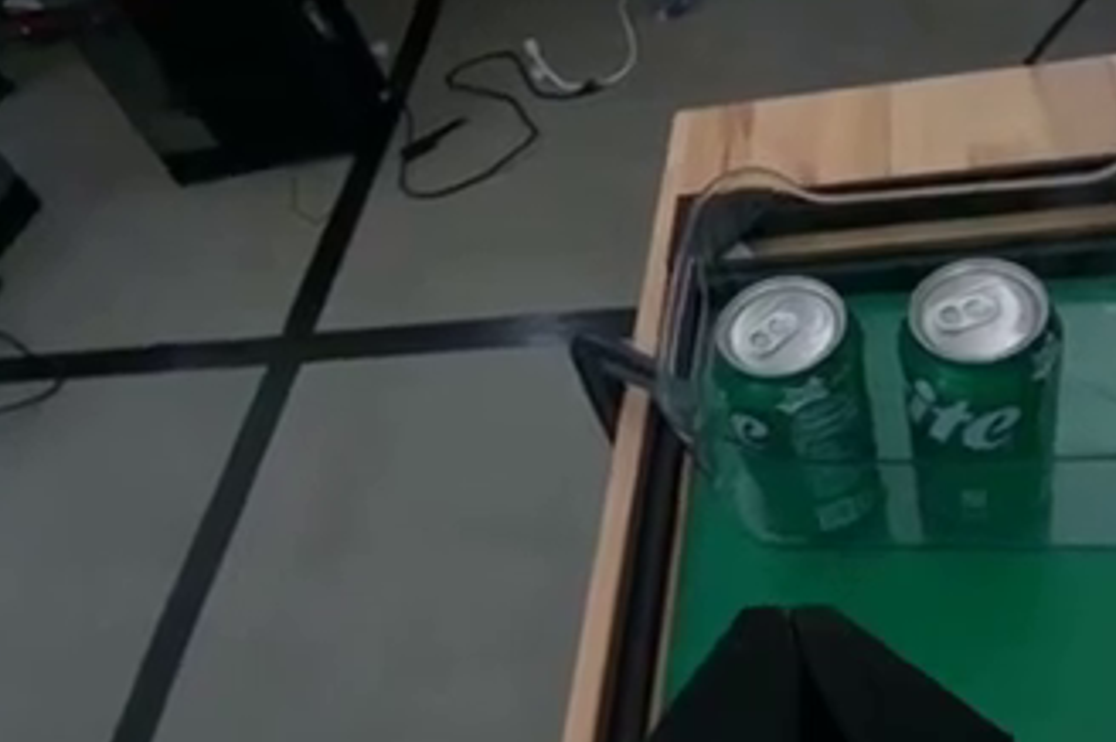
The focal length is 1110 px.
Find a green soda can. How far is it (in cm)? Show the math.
Location: (981, 335)
Edges: (906, 401), (1056, 401)
Apparent span = 1056 - 906 = 150 px
Real span ≈ 6.0 cm
Distance from the camera = focal length × real span / apparent span = 1110 × 6.0 / 150 = 44.4 cm
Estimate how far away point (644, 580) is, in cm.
55.2
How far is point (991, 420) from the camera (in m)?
0.448
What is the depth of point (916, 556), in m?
0.529
